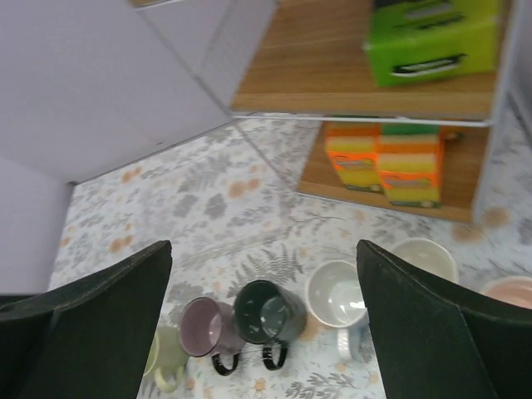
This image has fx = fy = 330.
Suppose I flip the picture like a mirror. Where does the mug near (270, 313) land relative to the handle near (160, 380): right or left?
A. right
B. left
B.
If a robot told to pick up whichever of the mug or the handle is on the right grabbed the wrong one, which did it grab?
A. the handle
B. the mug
A.
